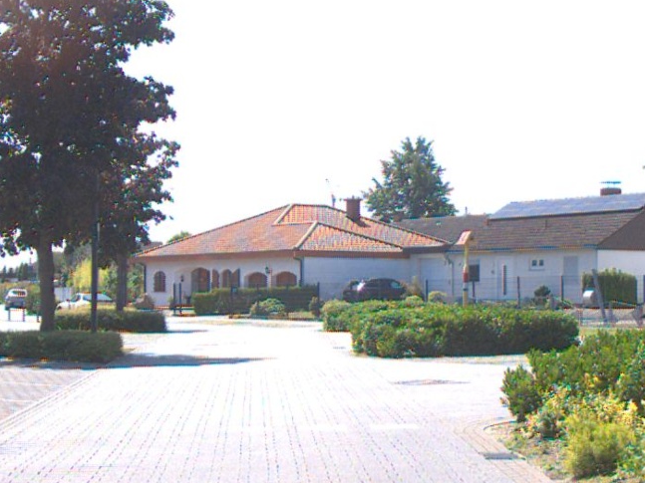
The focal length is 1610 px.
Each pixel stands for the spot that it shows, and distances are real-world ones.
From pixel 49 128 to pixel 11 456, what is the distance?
2147 centimetres

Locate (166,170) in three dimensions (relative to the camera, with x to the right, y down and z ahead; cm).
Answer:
(-578, -251, 5966)

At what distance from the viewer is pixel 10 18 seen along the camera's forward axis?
35358mm

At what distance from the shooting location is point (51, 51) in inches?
1345

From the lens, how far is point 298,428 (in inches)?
656

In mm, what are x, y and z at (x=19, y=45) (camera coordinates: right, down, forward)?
(-6532, -4032, 34677)

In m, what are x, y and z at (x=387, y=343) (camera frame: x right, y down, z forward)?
(1.38, 2.06, 34.24)

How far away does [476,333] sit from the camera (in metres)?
34.6

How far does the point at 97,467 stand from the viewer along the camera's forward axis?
13.5 m

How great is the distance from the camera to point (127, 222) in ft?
193

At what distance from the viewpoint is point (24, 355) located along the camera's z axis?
34455 millimetres

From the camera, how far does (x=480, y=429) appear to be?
16397mm

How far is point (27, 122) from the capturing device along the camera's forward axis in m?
34.2
